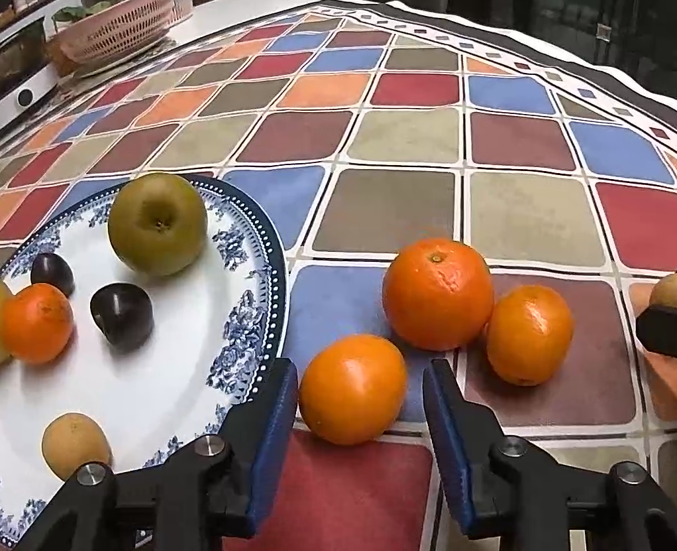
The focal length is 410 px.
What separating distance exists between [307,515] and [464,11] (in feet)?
5.97

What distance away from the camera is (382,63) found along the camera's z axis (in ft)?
1.10

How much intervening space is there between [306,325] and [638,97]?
0.34 m

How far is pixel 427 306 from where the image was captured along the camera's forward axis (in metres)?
0.13

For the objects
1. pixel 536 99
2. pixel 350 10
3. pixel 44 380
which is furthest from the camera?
pixel 350 10

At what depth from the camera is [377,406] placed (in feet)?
0.37

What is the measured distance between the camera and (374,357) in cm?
11.9

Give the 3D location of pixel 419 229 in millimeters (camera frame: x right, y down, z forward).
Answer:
(38, -22, 188)

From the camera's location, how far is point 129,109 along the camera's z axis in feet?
1.21

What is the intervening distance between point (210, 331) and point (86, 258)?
11.0cm

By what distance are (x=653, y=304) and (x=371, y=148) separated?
178mm

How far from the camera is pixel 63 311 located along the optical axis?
0.525ft

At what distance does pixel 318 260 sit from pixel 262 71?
0.902ft

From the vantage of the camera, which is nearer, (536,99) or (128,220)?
(128,220)

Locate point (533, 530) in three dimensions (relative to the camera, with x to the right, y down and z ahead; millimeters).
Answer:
(32, 43, 52)

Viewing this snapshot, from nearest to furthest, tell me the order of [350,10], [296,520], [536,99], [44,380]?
[296,520]
[44,380]
[536,99]
[350,10]

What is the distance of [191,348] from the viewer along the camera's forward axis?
15.7 centimetres

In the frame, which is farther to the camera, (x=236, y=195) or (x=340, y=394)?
(x=236, y=195)

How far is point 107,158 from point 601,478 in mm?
373

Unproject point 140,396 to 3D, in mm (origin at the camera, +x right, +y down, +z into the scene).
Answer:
(-80, 49, 145)

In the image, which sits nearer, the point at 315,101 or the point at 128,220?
the point at 128,220

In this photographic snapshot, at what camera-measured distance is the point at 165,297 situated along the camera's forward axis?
17.8 cm

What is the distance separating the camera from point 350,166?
0.751 ft
